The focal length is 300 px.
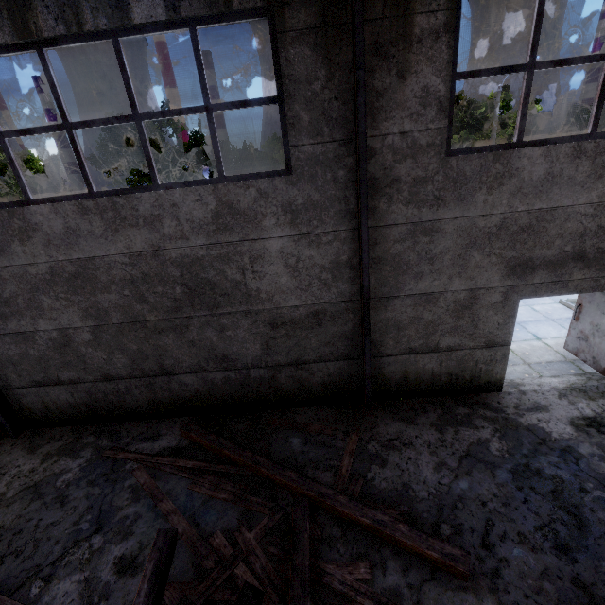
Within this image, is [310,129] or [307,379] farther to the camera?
[307,379]

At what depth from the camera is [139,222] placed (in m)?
5.16

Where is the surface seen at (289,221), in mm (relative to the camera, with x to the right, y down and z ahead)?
(-217, -1374, 5141)

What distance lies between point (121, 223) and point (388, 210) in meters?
4.54

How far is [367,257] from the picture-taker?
16.8ft

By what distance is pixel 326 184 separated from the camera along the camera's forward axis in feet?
16.1

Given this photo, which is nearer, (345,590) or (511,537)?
(345,590)

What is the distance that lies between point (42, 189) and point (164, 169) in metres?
9.73

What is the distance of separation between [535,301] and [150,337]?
1186cm

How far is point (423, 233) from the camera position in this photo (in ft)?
17.1

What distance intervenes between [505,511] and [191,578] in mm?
4533

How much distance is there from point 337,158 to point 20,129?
4.91 m

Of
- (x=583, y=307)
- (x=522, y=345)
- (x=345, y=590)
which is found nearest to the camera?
(x=345, y=590)

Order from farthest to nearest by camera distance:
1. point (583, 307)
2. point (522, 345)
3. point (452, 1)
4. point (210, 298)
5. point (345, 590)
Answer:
1. point (522, 345)
2. point (583, 307)
3. point (210, 298)
4. point (452, 1)
5. point (345, 590)

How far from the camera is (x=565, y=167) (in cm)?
479

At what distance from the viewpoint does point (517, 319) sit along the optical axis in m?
9.38

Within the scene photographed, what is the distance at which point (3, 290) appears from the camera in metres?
5.68

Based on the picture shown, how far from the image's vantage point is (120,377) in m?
6.48

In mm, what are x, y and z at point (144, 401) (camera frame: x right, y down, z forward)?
(-3527, 2200, 6738)

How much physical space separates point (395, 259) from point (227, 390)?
4434mm

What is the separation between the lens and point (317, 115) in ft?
14.8

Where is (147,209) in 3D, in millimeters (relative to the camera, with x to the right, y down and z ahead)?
(-2591, -1561, 5070)

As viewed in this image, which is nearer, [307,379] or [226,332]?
[226,332]
